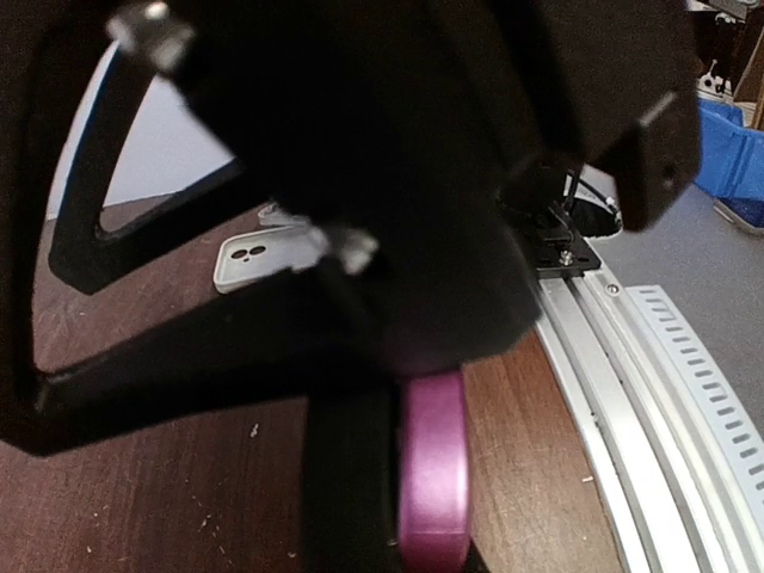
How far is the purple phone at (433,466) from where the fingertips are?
Roughly 48 mm.
